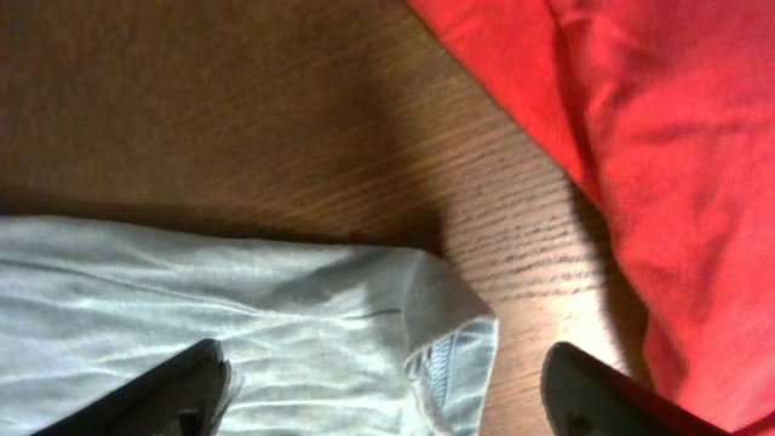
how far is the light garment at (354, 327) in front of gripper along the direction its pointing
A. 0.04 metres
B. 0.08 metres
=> A
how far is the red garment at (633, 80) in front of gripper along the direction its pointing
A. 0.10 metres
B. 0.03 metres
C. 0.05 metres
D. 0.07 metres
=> B
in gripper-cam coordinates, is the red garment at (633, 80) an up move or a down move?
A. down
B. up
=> B
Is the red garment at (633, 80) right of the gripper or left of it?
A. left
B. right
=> B
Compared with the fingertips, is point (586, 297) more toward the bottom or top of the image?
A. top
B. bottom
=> A
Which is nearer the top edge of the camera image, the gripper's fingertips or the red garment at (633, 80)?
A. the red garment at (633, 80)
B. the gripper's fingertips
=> A
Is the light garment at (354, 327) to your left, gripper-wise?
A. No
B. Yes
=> B
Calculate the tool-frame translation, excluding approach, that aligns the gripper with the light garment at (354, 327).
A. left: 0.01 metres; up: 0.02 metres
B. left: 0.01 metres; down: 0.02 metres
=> B
